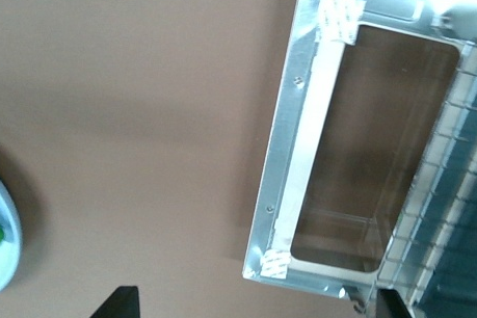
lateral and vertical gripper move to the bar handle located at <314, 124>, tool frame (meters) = 0.028 right, 0.053 up
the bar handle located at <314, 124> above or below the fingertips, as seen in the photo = above
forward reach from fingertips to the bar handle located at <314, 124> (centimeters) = 18.1
